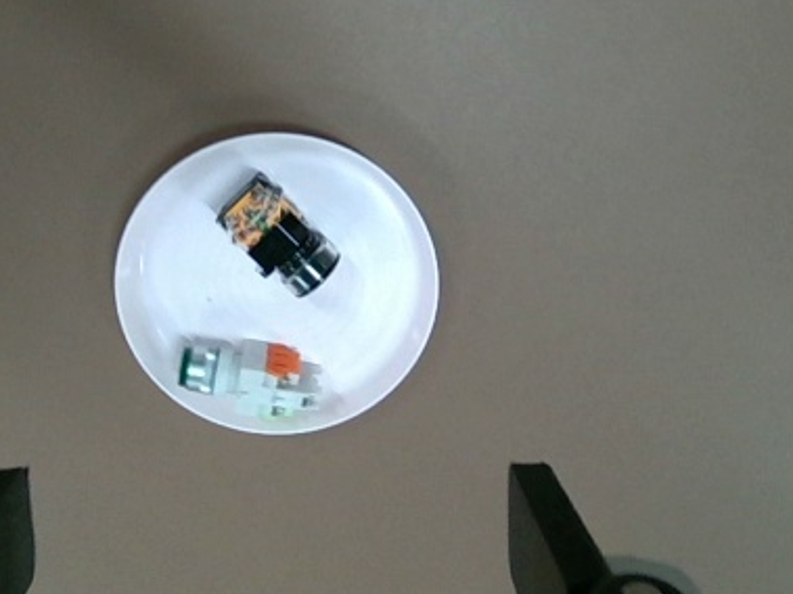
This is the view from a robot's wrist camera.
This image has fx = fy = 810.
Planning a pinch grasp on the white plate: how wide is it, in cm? 18.6 cm
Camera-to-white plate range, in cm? 47.4 cm
